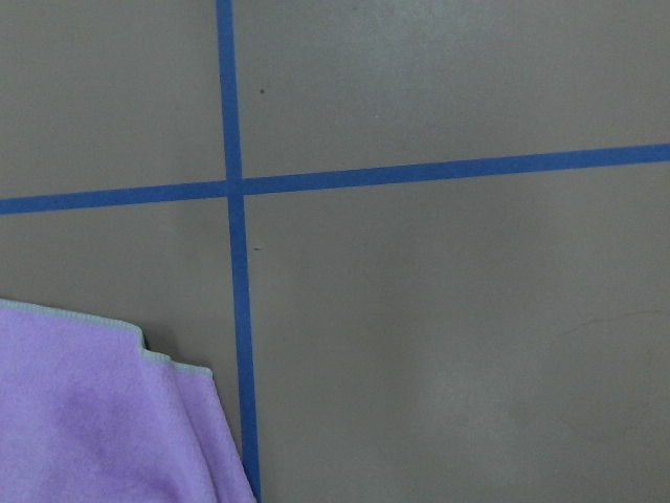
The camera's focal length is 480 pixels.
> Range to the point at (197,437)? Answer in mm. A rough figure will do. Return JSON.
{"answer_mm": 286}
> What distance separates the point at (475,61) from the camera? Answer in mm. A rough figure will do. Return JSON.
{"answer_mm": 282}
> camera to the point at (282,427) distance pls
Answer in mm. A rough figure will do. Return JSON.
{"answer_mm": 294}
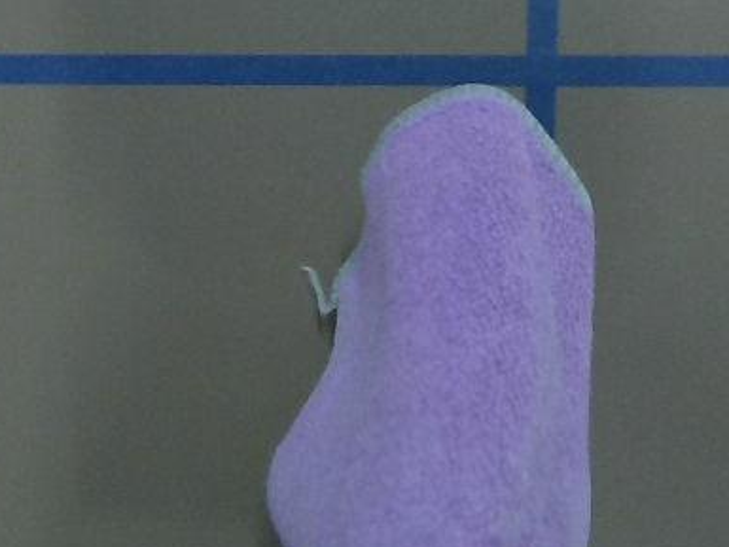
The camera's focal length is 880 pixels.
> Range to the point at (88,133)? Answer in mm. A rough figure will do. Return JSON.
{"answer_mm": 291}
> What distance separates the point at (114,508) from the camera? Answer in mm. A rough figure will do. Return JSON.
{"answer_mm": 300}
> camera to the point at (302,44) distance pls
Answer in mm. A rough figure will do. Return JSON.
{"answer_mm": 285}
